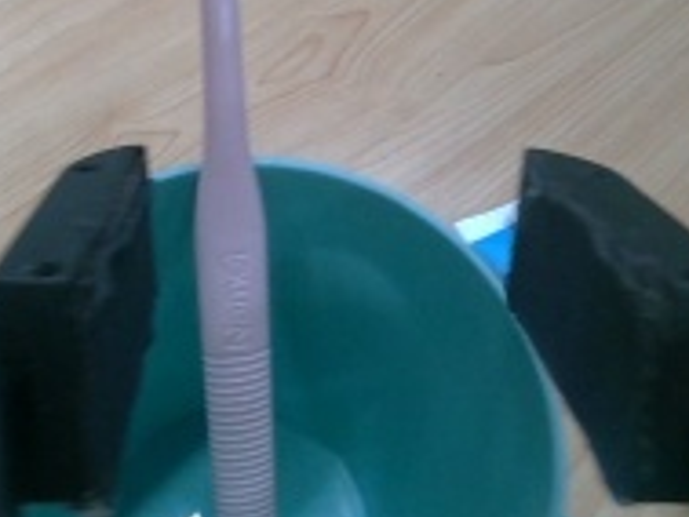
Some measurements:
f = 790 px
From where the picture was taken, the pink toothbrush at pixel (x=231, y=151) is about 4.9 inches away.
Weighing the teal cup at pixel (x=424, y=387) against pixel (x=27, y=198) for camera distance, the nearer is the teal cup at pixel (x=424, y=387).
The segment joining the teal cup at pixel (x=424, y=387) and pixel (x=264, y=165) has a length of 2.3 inches.
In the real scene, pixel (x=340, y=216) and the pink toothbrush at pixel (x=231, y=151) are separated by 1.2 inches, point to point.
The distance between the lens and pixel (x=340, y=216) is 5.7 inches.
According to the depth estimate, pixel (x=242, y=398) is 5.1 inches from the camera.
